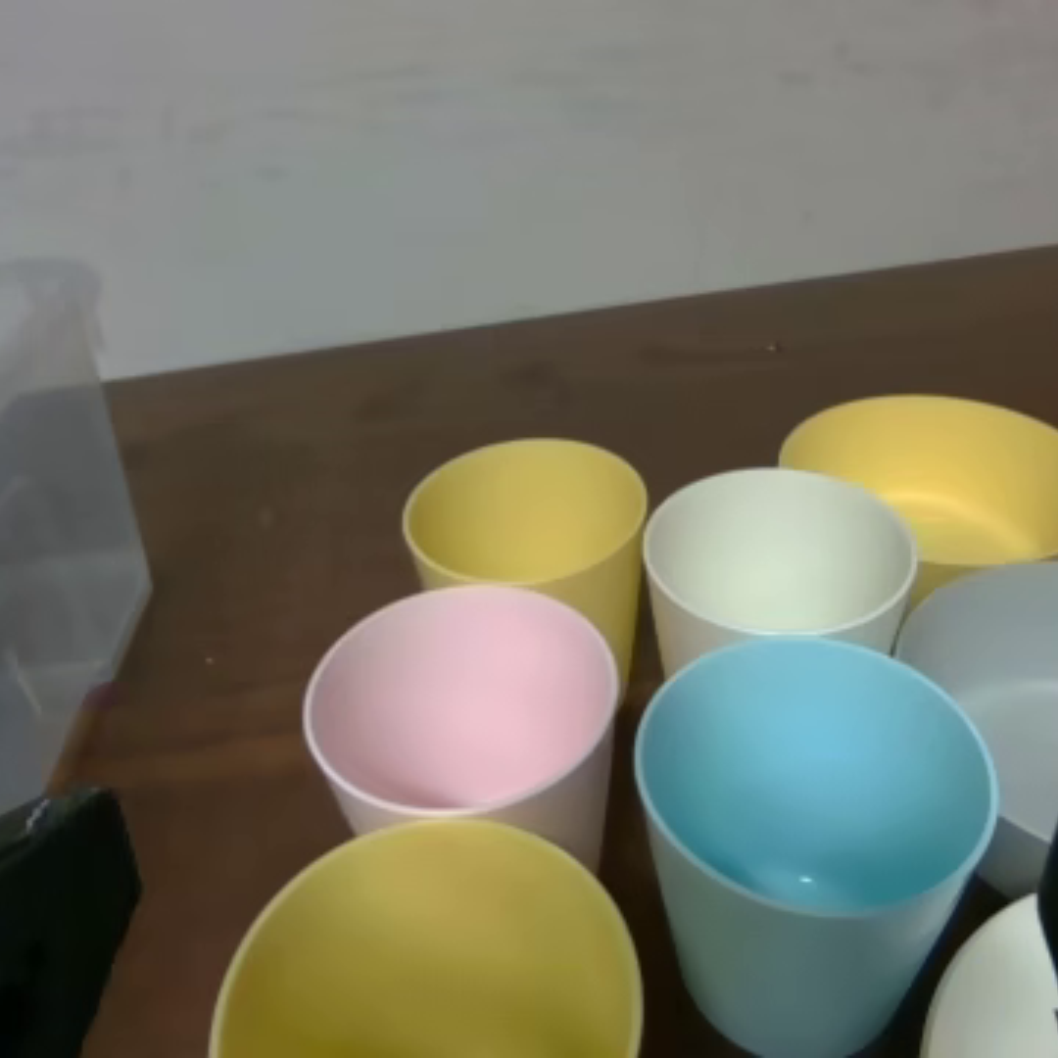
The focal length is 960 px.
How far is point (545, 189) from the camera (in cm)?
57.8
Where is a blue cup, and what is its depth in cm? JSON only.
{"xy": [812, 765], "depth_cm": 25.1}
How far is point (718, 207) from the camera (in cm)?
60.5
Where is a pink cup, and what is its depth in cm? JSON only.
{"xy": [468, 686], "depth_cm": 27.5}
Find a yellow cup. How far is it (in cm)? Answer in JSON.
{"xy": [442, 944], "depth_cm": 21.1}
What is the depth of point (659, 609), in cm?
26.3
